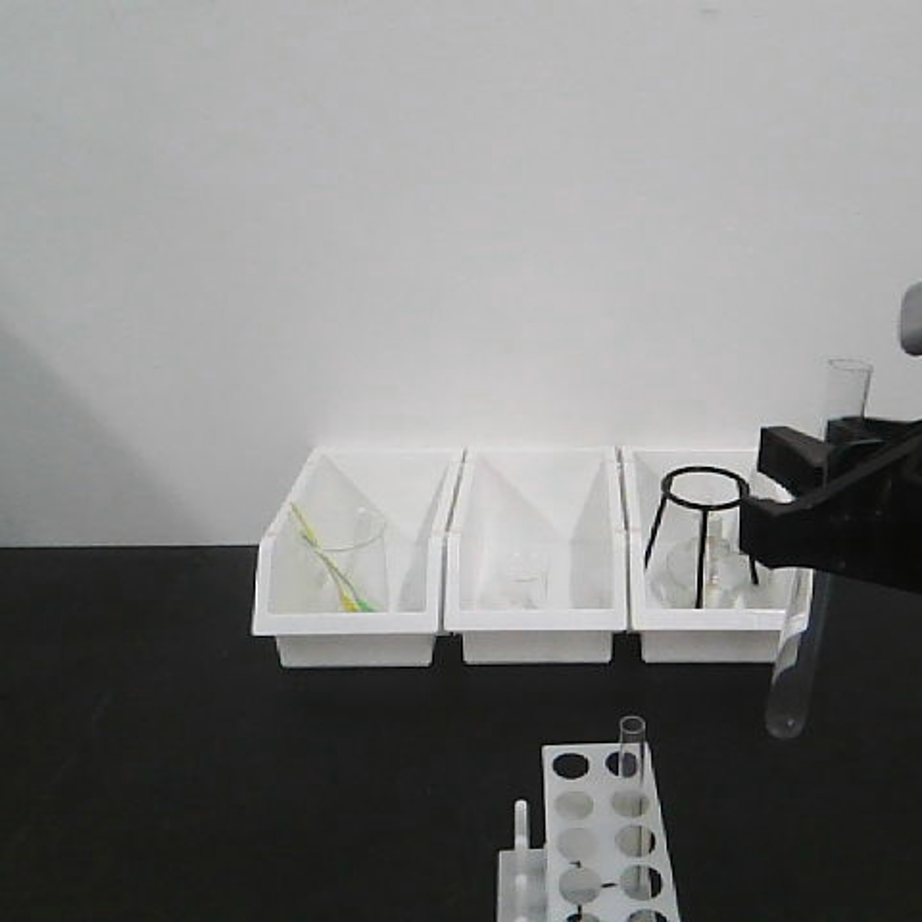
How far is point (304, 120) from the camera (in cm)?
85.0
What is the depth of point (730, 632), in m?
0.80
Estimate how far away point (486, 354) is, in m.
0.94
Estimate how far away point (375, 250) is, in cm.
89.2
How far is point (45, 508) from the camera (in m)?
0.99
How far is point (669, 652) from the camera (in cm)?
82.2
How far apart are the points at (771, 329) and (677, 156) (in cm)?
19.0
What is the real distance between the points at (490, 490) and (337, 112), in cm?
39.1
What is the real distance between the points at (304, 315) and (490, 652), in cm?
37.3
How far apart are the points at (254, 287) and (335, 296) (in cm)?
7.9
